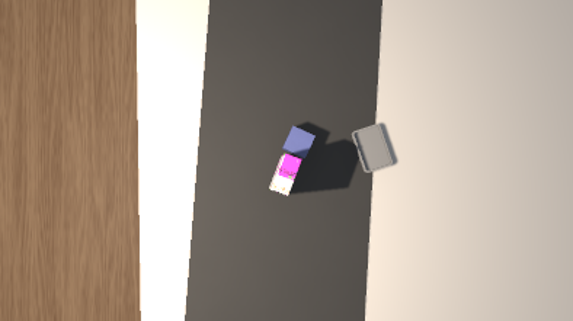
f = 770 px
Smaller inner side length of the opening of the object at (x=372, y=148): 0.041 metres
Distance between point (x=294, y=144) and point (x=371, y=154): 0.128 metres
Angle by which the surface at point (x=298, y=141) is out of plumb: 90°
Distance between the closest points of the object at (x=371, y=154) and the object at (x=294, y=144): 0.060 metres
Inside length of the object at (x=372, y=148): 0.063 metres
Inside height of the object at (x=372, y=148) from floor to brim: 0.008 metres
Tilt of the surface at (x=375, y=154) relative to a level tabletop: 0°
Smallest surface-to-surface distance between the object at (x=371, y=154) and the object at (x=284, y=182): 0.096 metres
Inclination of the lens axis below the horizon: 87°
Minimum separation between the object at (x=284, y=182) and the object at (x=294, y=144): 0.009 metres
